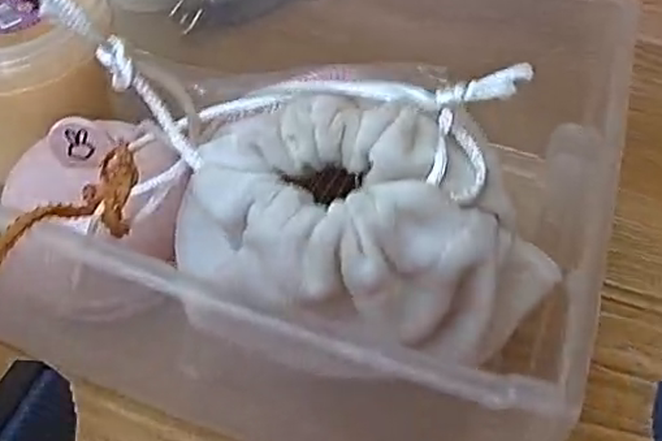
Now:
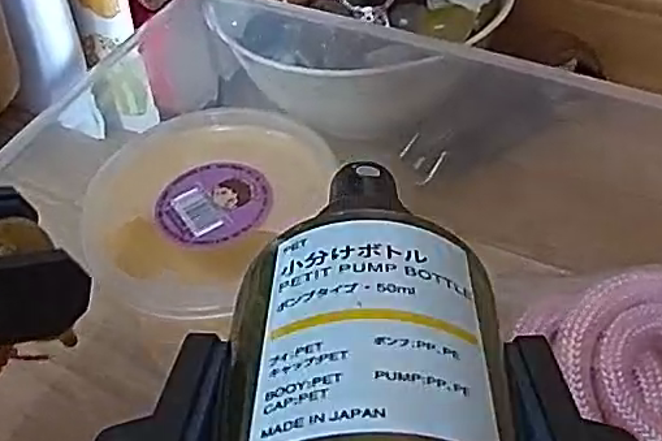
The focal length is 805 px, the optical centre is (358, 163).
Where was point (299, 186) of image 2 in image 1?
out of view
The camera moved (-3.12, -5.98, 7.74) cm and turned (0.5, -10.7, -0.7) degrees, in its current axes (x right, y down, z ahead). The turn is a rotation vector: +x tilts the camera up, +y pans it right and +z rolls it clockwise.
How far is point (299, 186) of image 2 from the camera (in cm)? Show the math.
In image 1: out of view, so can't triangulate
Depth ≈ 19.3 cm
